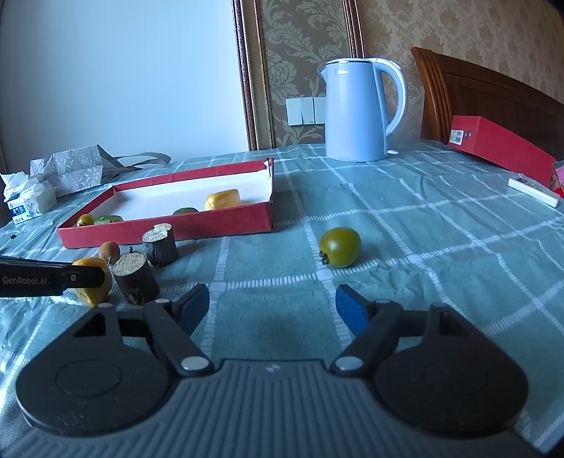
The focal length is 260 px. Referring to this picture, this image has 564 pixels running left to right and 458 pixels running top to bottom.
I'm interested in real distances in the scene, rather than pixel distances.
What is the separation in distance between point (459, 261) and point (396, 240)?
0.232 feet

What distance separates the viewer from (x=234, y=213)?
0.895ft

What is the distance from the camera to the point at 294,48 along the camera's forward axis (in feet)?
2.257

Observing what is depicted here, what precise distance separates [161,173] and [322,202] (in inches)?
18.14

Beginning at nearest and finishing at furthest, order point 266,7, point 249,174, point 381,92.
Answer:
point 249,174
point 381,92
point 266,7

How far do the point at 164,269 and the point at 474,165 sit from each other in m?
0.643

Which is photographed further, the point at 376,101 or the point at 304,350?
the point at 376,101

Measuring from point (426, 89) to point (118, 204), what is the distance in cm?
99.2

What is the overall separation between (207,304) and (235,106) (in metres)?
0.774

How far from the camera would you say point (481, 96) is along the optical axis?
28.58 inches

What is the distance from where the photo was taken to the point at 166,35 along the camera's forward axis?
0.667 metres

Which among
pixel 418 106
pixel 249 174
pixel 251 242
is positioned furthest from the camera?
pixel 418 106

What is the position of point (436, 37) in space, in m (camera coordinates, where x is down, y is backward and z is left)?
(-0.758, -0.705, -0.669)

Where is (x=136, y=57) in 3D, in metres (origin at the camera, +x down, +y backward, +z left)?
(-0.579, -0.693, 0.472)

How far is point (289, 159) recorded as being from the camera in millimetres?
583

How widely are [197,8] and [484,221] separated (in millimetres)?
962

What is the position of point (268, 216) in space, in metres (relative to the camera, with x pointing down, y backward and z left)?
(-0.007, -0.278, 0.003)

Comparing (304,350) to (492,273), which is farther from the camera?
(492,273)

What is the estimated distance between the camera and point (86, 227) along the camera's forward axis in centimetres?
27.8

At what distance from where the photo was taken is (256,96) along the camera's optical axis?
740 millimetres

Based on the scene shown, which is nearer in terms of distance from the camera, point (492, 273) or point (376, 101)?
point (492, 273)

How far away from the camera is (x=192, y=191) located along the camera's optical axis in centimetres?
43.4

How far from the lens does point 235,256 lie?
253 millimetres
